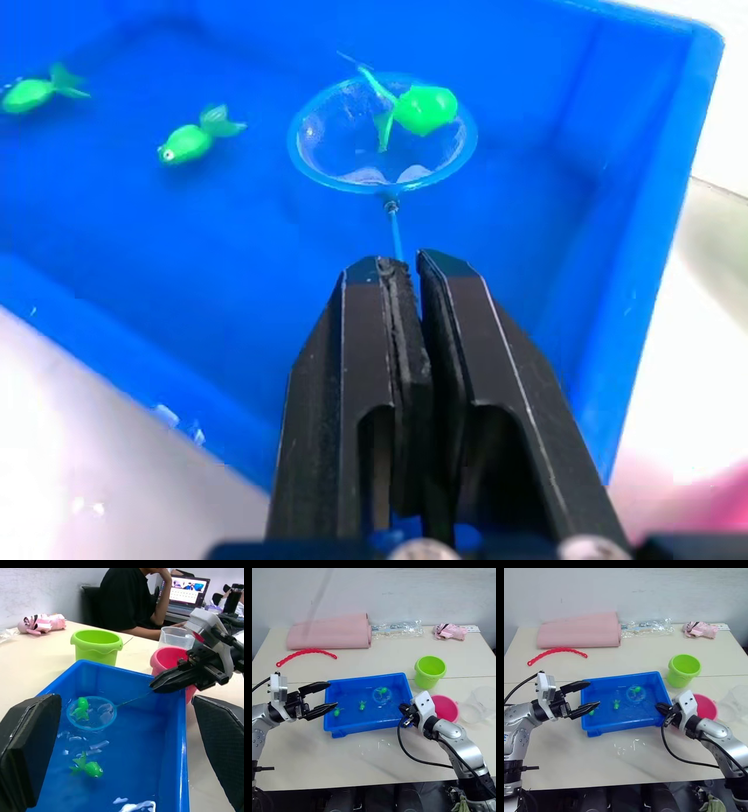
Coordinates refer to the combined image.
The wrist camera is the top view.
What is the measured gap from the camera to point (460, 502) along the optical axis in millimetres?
62

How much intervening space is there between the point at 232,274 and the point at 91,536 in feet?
0.331

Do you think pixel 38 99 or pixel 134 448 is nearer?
pixel 134 448

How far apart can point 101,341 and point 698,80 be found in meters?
0.196

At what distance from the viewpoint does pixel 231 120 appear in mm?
230

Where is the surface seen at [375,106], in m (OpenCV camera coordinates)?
(0.000, -0.071, 0.190)

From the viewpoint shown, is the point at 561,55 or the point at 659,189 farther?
the point at 561,55

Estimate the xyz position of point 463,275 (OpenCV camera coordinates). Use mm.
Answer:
(15, 0, 76)

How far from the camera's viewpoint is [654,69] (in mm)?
172

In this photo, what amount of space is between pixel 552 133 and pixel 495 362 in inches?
7.03

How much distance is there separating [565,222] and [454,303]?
0.475 ft

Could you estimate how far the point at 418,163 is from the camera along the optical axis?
183mm

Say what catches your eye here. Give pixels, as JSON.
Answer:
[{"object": "blue-hooped round net", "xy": [382, 131]}]

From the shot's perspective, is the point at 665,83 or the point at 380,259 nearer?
the point at 380,259

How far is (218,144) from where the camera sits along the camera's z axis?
223 millimetres

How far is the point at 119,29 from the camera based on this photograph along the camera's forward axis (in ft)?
0.878

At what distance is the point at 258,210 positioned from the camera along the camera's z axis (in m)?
0.197

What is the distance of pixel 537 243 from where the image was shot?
0.618 ft
